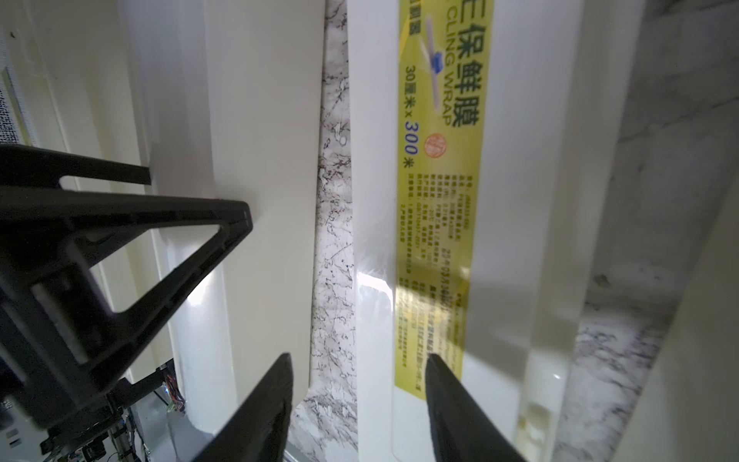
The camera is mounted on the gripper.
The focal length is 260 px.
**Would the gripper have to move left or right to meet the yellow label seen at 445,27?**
right

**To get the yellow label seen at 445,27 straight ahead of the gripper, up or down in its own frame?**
up

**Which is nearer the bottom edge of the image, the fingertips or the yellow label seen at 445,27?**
the fingertips

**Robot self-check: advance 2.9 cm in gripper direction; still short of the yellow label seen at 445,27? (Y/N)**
Y

